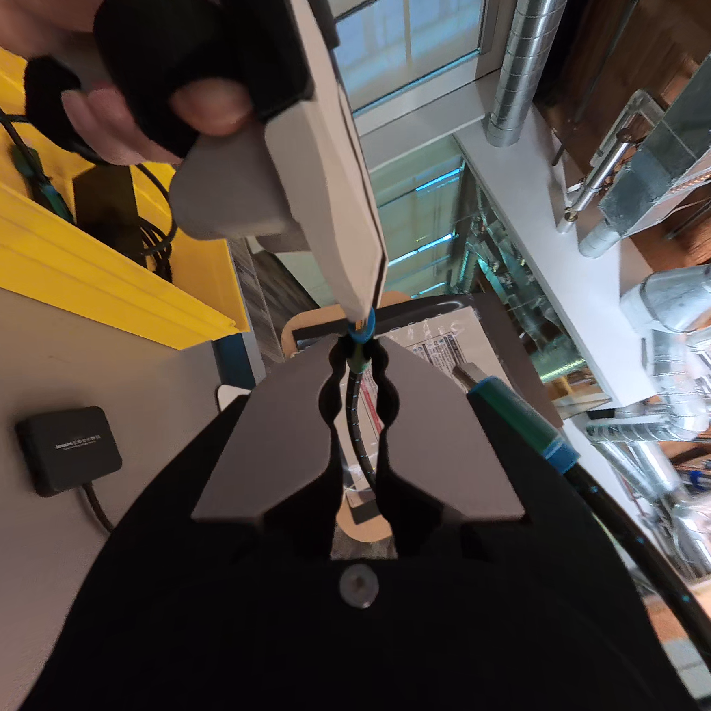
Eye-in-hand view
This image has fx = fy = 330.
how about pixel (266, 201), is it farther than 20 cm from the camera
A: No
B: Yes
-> A
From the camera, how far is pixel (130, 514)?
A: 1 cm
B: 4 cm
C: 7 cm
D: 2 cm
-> C
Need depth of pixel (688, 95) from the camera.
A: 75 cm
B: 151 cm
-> B
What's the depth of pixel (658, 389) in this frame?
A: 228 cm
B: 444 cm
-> A
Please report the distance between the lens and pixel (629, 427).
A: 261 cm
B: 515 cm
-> A
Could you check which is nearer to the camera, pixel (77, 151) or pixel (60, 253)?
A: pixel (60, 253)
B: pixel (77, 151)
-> B
